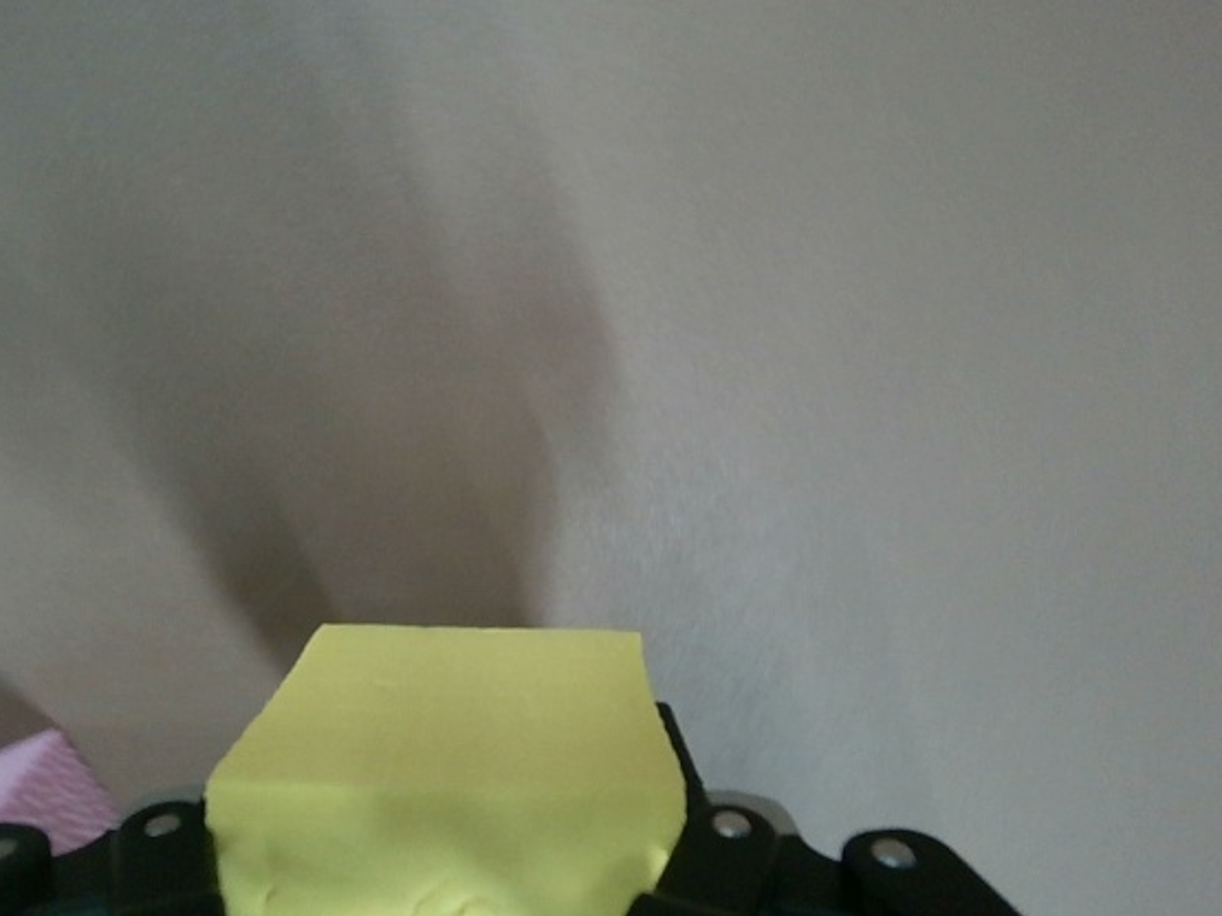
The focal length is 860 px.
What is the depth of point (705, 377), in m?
0.195
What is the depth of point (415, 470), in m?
0.197
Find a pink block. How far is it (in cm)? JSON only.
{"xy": [36, 782], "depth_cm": 19.8}
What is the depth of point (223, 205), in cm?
17.8
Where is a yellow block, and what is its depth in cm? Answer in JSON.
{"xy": [452, 798], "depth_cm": 11.2}
